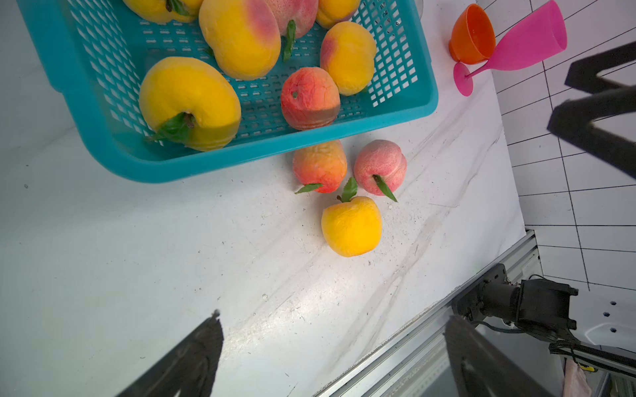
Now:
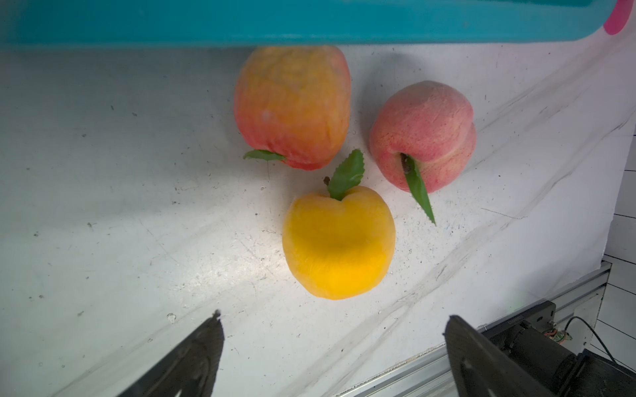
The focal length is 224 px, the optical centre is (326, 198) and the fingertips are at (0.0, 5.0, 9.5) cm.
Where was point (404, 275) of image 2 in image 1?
[393, 253]
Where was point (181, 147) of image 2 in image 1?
[263, 194]
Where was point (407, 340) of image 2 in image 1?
[408, 302]
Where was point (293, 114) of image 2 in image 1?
[327, 163]
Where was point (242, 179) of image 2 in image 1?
[293, 206]
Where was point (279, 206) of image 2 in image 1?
[314, 219]
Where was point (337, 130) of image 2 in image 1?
[344, 168]
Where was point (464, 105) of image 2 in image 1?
[395, 146]
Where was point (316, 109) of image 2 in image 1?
[336, 160]
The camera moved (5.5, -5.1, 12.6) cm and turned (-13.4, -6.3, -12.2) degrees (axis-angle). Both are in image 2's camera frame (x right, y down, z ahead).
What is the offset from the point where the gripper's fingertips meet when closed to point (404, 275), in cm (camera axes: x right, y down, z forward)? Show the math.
Match in image 1: (393, 253)
Lens distortion: small
Corrected for the turn = (393, 253) rotated by (13.4, 6.3, 12.2) degrees = (410, 216)
Shift in y = 216 - 275 = -59 px
Pixels from centre = 216 - 198 = 18 px
Depth = (focal length * move down - pixels from centre * move ahead) / shift = (224 * (-5.1) - 18 * 12.6) / (-59) = (-1142.4 - 226.8) / (-59) = -1369.2 / (-59) = 23.2 cm
Right of the camera ≈ 8.1 cm
Down from the camera ≈ 7.4 cm
Offset = (right, down, depth) - fingertips = (8.1, 7.4, 23.2) - (0.0, 5.0, 9.5) = (8.1, 2.4, 13.7) cm
Between the fingers? no
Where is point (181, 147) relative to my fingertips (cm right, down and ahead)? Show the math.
Match in image 1: (263, 194)
Lens distortion: small
Corrected for the turn = (263, 194) rotated by (13.4, 6.3, 12.2) degrees = (295, 130)
Shift in x = 295 - 181 = 114 px
Pixels from centre = 295 - 326 = -31 px
Depth = (focal length * move right - pixels from centre * move ahead) / shift = (224 * 5.5 - (-31) * 12.6) / 114 = (1232 - (-390.6)) / 114 = 1622.6 / 114 = 14.2 cm
Right of the camera = (x - centre x) * depth / focal length = (181 - 326) * 14.2 / 224 = -9.2 cm
Down from the camera = (y - centre y) * depth / focal length = (147 - 198) * 14.2 / 224 = -3.2 cm
Offset = (right, down, depth) - fingertips = (-9.2, -3.2, 14.2) - (0.0, 5.0, 9.5) = (-9.2, -8.2, 4.7) cm
Between the fingers? no
